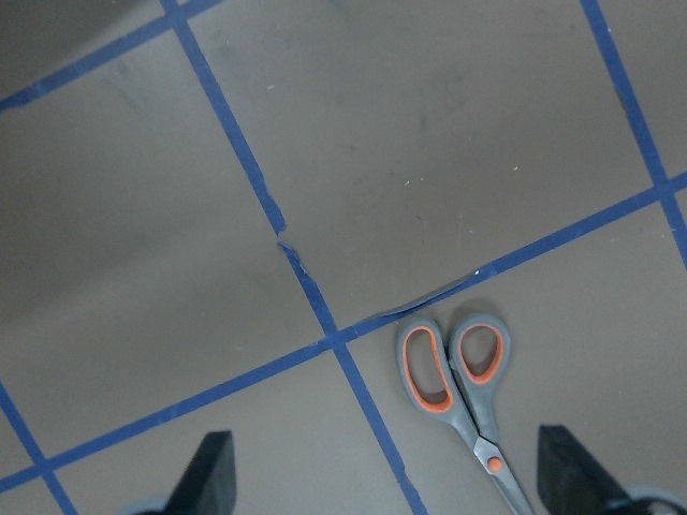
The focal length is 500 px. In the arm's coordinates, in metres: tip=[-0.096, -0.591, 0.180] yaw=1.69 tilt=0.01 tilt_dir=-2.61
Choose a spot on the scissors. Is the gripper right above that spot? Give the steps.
Scissors: at (464, 405)
Going straight down, the gripper lands at: (366, 318)
Error right in the image ≈ 0.066 m
Error up in the image ≈ -0.061 m
Image right, in the arm's axes = (cos(yaw), sin(yaw)) = (cos(1.69), sin(1.69)) = (-0.119, 0.993)
Image up, in the arm's axes = (-sin(yaw), cos(yaw)) = (-0.993, -0.119)
Move = error right × image right + error up × image up = 0.066 × (-0.119, 0.993) + (-0.061) × (-0.993, -0.119) = (0.053, 0.073) m
Target = tip + move = (-0.096, -0.591) + (0.053, 0.073) = (-0.043, -0.518) m
Distance to move = √(0.053² + 0.073²) = 0.090 m
Lined up (within 0.02 m)? 0.090 ≥ 0.02, so no
